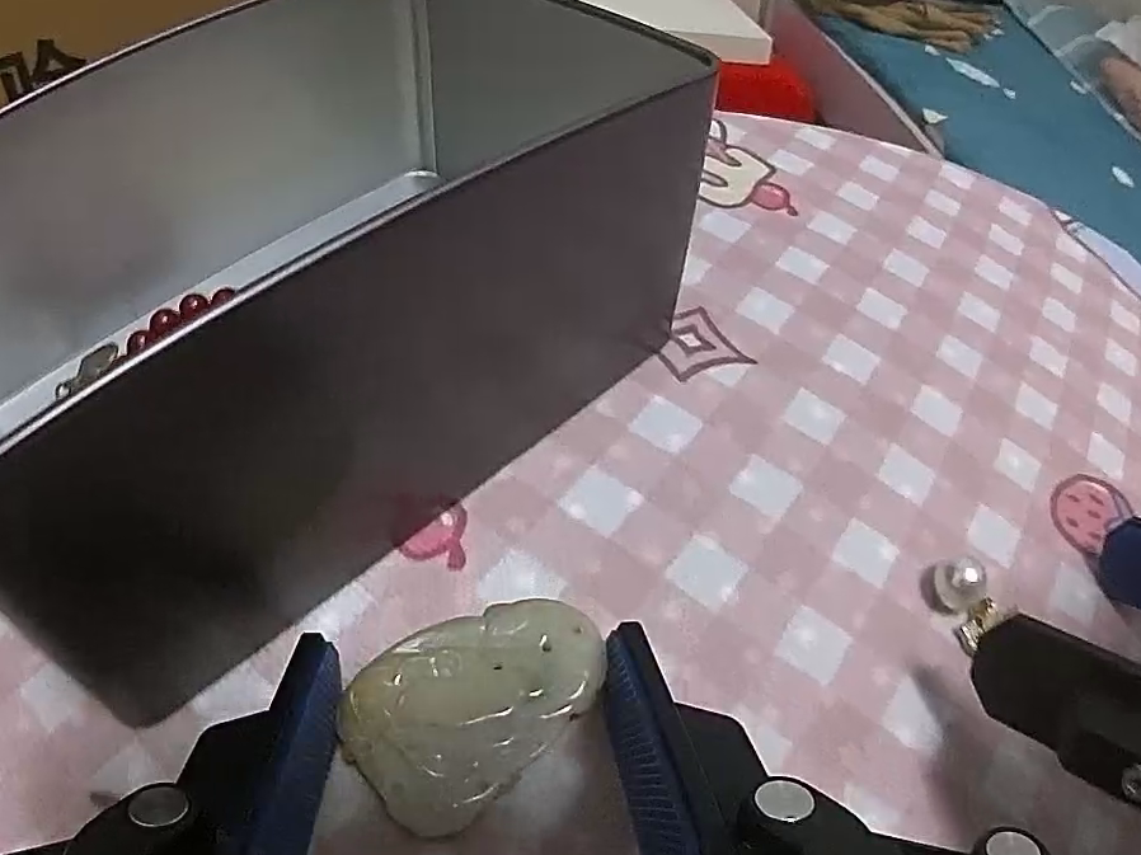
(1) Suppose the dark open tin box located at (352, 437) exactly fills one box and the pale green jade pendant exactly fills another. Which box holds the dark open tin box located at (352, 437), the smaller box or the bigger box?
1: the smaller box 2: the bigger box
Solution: 2
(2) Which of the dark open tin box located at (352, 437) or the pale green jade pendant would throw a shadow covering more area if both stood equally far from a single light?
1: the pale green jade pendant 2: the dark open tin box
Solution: 2
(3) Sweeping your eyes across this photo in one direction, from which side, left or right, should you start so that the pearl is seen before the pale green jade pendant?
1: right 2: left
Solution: 1
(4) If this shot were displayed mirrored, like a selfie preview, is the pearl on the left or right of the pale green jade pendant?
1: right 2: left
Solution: 2
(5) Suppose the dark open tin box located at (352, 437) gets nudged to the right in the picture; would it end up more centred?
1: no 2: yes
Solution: 2
